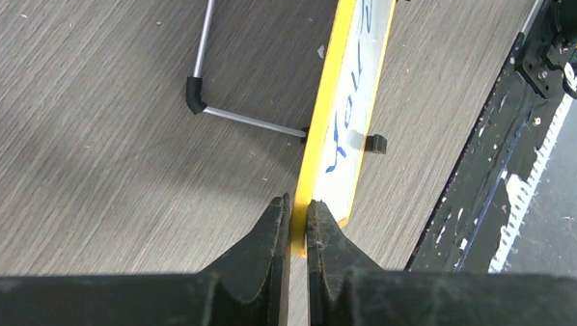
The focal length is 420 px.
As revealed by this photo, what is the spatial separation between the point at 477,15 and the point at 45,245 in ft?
1.451

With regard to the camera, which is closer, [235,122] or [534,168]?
[235,122]

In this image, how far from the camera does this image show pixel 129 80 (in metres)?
0.283

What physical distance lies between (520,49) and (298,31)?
29.0 centimetres

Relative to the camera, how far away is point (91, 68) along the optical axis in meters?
0.272

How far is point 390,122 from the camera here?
38.7 centimetres

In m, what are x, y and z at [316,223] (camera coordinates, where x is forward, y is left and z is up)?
(0.114, -0.008, -0.016)

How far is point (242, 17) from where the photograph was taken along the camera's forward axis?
0.316 metres

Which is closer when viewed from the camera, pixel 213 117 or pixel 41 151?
pixel 41 151

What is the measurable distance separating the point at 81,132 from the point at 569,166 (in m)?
0.556

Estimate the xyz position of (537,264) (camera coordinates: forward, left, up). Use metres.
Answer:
(0.498, -0.306, -0.125)

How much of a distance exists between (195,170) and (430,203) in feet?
0.789

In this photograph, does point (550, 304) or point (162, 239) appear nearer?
point (550, 304)

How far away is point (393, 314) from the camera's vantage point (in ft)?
0.106

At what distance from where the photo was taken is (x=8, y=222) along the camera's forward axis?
0.840 ft

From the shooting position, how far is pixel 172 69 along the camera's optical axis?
295 millimetres

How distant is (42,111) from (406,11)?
1.029 feet

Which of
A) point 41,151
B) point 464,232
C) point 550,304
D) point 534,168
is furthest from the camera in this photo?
point 534,168

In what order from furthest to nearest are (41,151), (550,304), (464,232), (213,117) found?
(464,232) > (213,117) > (41,151) > (550,304)

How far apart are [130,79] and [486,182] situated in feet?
1.228

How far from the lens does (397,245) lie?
1.306 feet

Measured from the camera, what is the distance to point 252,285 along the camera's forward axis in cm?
7.5

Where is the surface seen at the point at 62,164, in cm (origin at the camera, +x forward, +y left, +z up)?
(26.8, 14.3, -0.1)
